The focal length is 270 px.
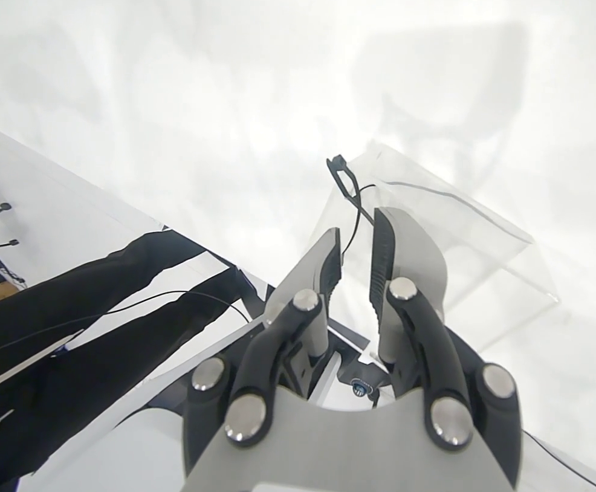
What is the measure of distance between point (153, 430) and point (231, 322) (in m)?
1.30

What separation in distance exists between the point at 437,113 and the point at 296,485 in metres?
0.13

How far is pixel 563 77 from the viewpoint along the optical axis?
7.7 centimetres

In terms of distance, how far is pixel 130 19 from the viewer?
7.00 inches

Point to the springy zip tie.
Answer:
(344, 178)

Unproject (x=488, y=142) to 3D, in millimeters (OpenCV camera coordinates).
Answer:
(83, -45, 100)

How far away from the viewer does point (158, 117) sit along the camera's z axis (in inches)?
8.15

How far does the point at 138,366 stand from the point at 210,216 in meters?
0.71

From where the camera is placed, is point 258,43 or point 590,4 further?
point 258,43

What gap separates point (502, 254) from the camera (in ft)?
0.39

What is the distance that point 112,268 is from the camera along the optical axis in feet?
2.79

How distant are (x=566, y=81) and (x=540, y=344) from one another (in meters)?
0.13

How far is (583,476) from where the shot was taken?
3.082 ft

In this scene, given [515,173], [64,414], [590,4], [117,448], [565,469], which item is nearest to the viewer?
[590,4]

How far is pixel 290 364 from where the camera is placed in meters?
0.08

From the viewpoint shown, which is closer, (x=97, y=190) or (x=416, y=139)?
(x=416, y=139)

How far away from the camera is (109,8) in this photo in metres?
0.18

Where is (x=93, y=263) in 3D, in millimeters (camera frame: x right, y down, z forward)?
(-523, 39, 848)
